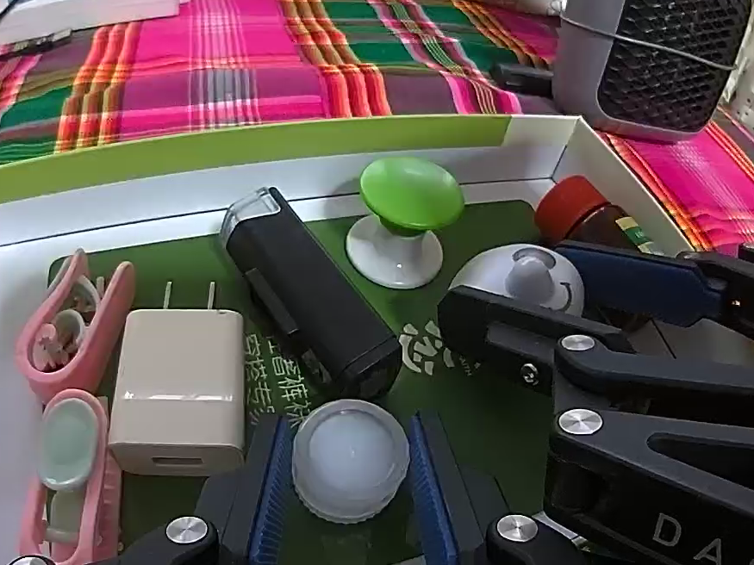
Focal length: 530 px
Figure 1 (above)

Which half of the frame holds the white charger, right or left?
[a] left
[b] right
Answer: a
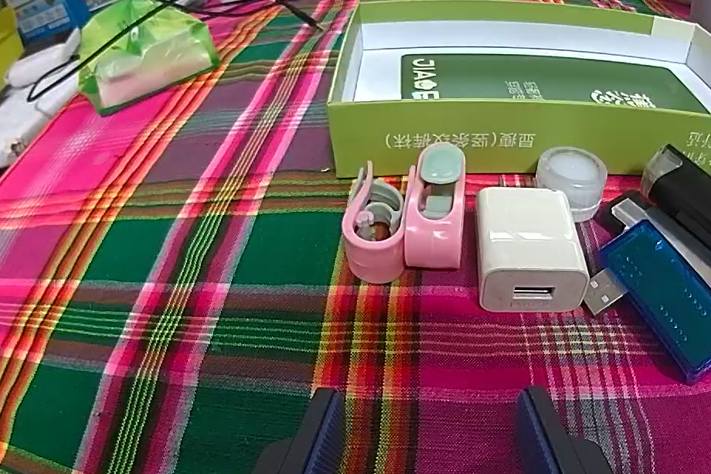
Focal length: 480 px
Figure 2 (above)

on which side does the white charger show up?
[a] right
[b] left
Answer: a
